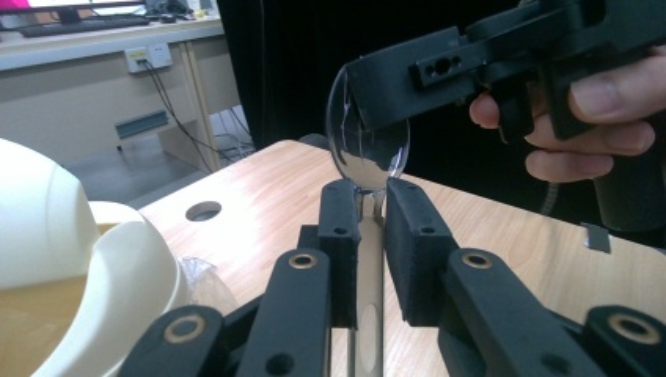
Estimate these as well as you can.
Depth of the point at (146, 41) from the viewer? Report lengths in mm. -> 1376mm
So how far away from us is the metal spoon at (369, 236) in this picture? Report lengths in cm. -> 11.0cm
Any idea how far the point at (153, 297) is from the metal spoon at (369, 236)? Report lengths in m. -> 0.123m
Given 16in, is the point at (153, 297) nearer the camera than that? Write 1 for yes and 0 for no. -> 1
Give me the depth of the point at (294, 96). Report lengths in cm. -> 152.5cm
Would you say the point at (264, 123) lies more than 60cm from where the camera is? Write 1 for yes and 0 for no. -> 1
